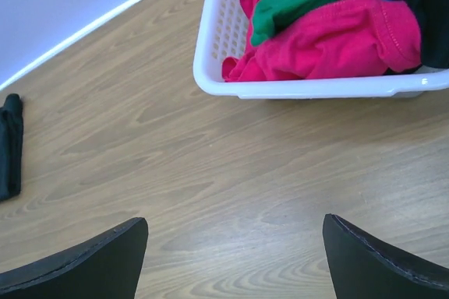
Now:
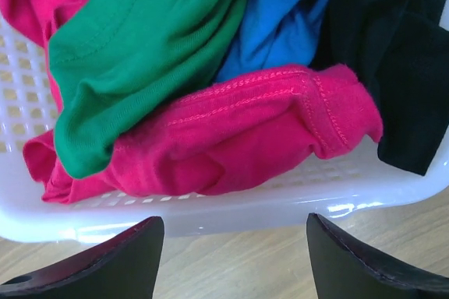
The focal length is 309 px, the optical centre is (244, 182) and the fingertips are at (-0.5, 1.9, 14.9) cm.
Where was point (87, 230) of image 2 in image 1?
[243, 90]
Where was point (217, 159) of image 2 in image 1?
[321, 47]
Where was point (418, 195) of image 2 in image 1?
[446, 82]
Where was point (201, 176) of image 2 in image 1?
[309, 60]
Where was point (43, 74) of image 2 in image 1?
[243, 36]
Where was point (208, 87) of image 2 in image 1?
[324, 4]
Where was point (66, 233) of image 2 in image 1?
[233, 91]
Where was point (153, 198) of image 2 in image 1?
[280, 81]
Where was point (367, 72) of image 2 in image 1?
[414, 1]
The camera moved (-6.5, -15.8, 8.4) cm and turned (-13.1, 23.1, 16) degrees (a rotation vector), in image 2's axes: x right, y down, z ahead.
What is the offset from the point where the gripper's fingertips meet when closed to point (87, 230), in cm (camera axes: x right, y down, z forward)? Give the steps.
In image 1: (243, 90)
Lens distortion: small
With the camera's turn undone = (243, 90) rotated by (13.1, -23.1, -16) degrees = (60, 15)
Parallax in y = 15 − 230 = -215 px
Pixels from centre = 15 − 182 = -167 px
Depth = (focal length × move down − pixels from centre × move ahead) ÷ parallax = (309 × (-15.8) − (-167) × 8.4) ÷ (-215) = (-4882.2 − (-1402.8)) ÷ (-215) = -3479.4 ÷ (-215) = 16.2 cm
Right of the camera = (x − centre x) × depth ÷ focal length = (87 − 244) × 16.2 ÷ 309 = -8.2 cm
Down from the camera = (y − centre y) × depth ÷ focal length = (230 − 182) × 16.2 ÷ 309 = 2.5 cm
Offset = (right, down, depth) − fingertips = (-8.2, 2.5, 16.2) − (-0.5, 1.9, 14.9) = (-7.7, 0.6, 1.3) cm
Between the fingers? no
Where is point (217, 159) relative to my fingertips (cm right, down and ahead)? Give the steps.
In image 1: (321, 47)
Lens distortion: small
With the camera's turn undone = (321, 47) rotated by (13.1, -23.1, -16) degrees = (140, -50)
Parallax in y = -50 − 159 = -209 px
Pixels from centre = -50 − 182 = -232 px
Depth = (focal length × move down − pixels from centre × move ahead) ÷ parallax = (309 × (-15.8) − (-232) × 8.4) ÷ (-209) = (-4882.2 − (-1948.8)) ÷ (-209) = -2933.4 ÷ (-209) = 14.0 cm
Right of the camera = (x − centre x) × depth ÷ focal length = (217 − 244) × 14.0 ÷ 309 = -1.2 cm
Down from the camera = (y − centre y) × depth ÷ focal length = (159 − 182) × 14.0 ÷ 309 = -1.0 cm
Offset = (right, down, depth) − fingertips = (-1.2, -1.0, 14.0) − (-0.5, 1.9, 14.9) = (-0.7, -2.9, -0.9) cm
Between the fingers? no
